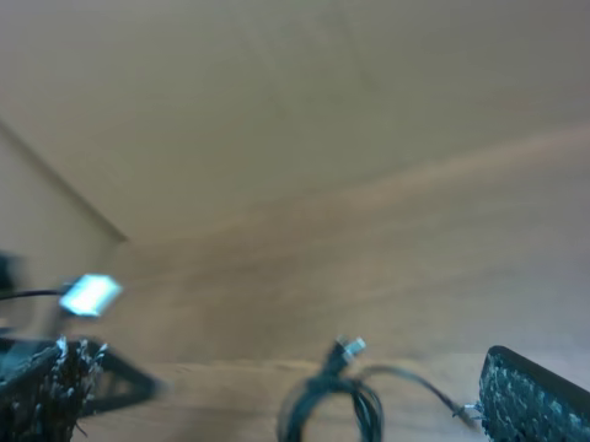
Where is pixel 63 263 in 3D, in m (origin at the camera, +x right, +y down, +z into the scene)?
(-0.616, 0.113, 1.046)

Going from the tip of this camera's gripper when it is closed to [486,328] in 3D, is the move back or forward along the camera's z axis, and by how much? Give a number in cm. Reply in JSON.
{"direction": "forward", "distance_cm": 38.0}

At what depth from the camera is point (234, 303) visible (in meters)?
0.731

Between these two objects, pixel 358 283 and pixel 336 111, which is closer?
pixel 358 283

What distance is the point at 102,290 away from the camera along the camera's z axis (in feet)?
1.280

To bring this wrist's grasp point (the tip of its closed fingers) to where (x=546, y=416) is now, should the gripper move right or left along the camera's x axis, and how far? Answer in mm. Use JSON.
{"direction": "right", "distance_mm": 48}

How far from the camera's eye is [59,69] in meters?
0.765

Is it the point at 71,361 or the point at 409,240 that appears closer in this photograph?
the point at 71,361

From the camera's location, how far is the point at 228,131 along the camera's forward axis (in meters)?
0.784

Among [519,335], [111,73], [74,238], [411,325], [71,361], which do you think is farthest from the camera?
[74,238]

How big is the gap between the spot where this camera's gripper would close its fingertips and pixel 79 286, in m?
0.353

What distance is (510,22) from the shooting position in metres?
0.540

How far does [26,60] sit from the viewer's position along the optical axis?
0.769 meters

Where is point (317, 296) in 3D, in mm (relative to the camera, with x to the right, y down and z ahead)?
(36, 121, 641)

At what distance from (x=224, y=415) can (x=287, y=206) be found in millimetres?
428

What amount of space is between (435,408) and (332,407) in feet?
0.419

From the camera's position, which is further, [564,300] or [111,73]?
[111,73]

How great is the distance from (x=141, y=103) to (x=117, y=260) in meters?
0.500

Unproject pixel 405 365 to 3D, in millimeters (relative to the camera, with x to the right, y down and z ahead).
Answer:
(136, 179, 495)

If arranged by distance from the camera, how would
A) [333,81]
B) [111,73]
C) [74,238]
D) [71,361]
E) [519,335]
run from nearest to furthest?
[71,361], [519,335], [333,81], [111,73], [74,238]

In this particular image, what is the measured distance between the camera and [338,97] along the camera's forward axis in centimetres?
67.9

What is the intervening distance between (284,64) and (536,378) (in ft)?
2.141

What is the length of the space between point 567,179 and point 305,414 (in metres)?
0.479

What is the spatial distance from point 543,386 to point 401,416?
0.435 metres

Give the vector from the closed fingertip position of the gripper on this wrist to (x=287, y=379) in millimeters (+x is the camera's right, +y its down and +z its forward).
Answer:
(-10, 191, 470)

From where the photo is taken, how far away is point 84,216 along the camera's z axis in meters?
1.116

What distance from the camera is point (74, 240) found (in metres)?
1.083
